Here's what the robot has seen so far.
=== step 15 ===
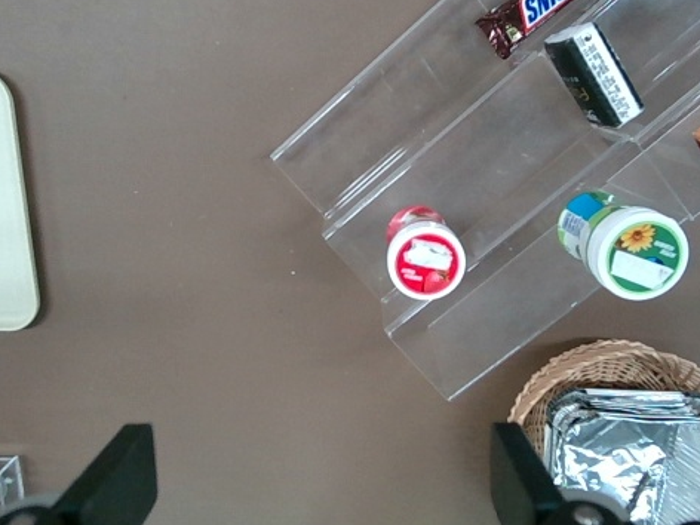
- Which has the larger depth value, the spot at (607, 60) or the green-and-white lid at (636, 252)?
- The spot at (607, 60).
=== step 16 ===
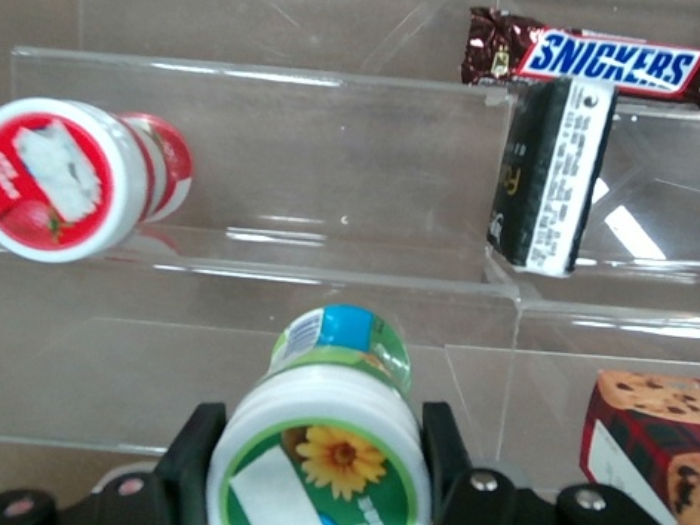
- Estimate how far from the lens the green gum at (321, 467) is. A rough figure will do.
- Roughly 0.13 m.
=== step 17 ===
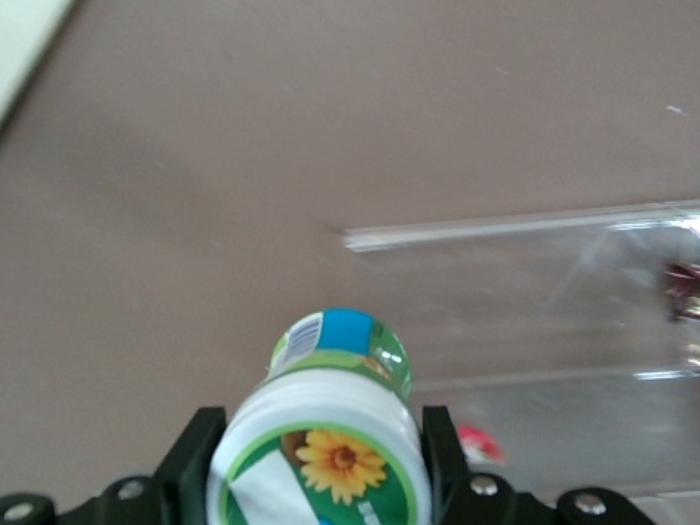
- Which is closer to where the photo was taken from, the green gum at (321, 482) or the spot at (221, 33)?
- The green gum at (321, 482).
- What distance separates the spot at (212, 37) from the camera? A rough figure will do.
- Roughly 0.39 m.
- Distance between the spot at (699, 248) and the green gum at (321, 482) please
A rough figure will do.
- Roughly 0.38 m.
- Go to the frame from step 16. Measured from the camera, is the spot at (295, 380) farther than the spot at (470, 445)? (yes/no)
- No.
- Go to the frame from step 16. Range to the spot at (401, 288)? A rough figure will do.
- Roughly 0.22 m.
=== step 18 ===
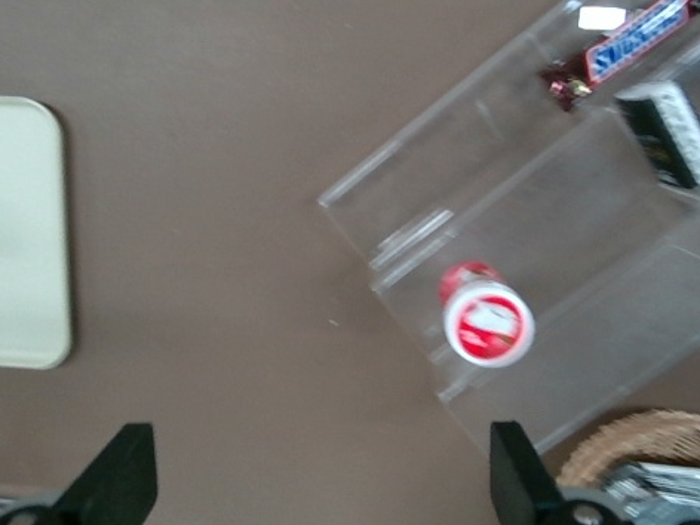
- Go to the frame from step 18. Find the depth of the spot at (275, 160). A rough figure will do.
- Roughly 0.53 m.
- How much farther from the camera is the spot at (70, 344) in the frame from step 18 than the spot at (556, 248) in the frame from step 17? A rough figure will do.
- 0.17 m.
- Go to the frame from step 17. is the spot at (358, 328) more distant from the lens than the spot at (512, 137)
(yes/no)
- No.
